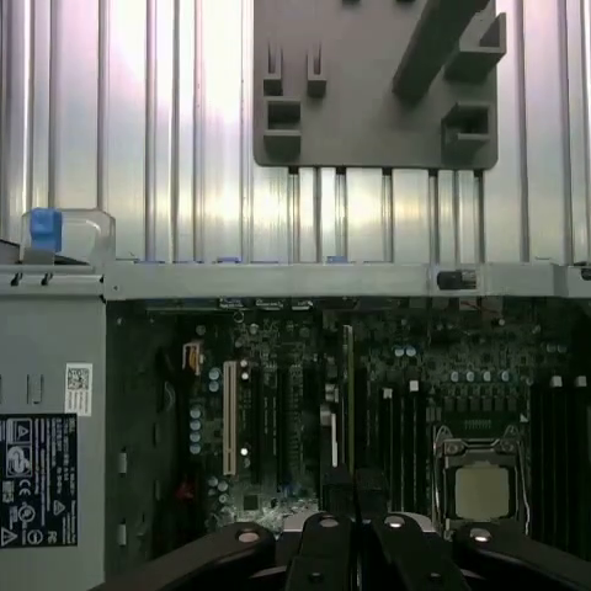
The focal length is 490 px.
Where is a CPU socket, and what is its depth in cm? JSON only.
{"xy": [482, 491], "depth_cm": 38.4}
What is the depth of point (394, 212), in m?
0.41
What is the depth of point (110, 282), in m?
0.23
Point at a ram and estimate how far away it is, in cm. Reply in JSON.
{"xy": [347, 394], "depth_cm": 38.7}
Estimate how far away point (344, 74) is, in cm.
40.9
